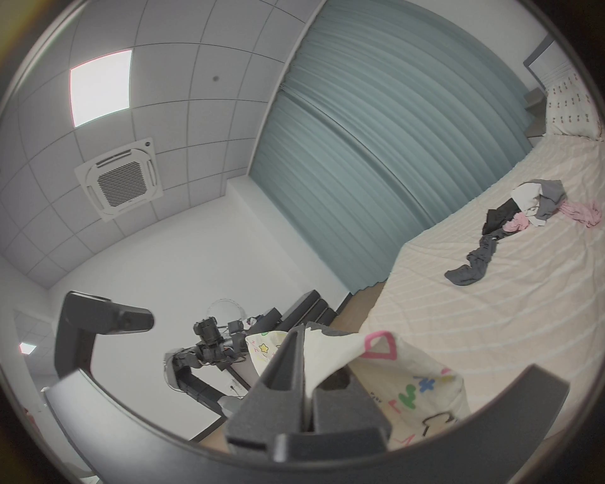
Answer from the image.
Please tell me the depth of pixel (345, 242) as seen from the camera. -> 224 cm
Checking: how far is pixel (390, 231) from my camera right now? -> 175 cm
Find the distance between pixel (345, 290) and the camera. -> 259 cm
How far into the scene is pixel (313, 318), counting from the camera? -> 215 cm
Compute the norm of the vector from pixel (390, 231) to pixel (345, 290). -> 128 cm
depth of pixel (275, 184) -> 261 cm
